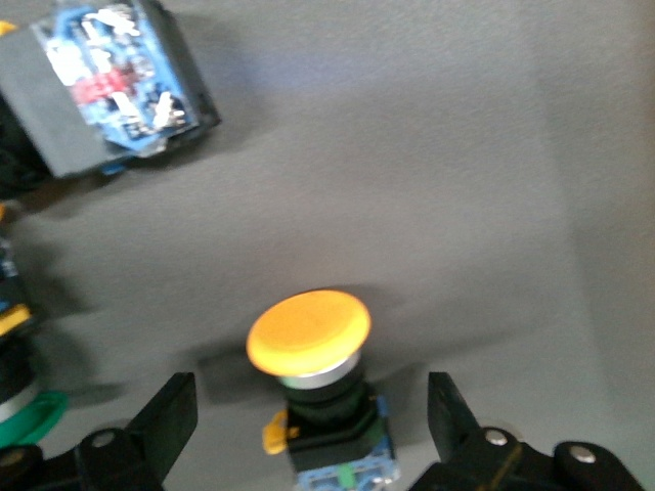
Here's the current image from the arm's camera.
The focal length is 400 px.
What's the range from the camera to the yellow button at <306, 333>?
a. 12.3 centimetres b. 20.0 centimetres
a
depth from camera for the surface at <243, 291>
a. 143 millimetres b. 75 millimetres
a
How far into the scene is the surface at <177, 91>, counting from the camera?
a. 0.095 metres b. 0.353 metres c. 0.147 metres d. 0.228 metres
a
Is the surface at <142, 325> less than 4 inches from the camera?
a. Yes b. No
b
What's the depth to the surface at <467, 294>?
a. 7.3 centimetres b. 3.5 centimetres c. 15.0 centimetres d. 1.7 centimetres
c
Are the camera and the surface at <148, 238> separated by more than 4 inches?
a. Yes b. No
a
